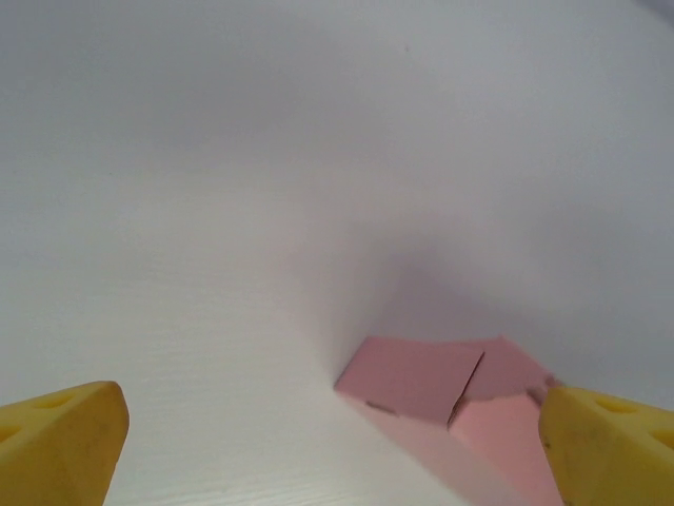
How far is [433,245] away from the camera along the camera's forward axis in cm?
31.7

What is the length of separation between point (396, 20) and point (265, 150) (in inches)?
6.36

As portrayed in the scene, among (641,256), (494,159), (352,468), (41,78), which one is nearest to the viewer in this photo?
(41,78)

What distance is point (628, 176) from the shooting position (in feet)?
1.508

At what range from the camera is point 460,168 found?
1.113 ft

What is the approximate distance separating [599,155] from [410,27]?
0.260 metres

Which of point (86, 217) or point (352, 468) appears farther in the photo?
point (352, 468)

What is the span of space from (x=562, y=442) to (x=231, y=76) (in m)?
0.251

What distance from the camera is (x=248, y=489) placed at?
0.757ft

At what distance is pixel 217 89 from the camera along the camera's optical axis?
25.0 cm

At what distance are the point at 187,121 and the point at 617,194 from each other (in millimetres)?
445

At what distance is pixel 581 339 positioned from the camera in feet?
1.275

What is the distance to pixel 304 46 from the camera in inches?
11.08

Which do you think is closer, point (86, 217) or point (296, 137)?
point (86, 217)

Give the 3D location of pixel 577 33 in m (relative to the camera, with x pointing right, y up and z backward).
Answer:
(0.262, 0.236, -0.439)

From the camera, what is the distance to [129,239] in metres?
0.219

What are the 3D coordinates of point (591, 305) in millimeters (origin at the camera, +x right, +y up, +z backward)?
(253, -51, -402)

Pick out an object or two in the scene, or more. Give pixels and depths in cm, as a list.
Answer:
- box [421, 377]: 20.6 cm
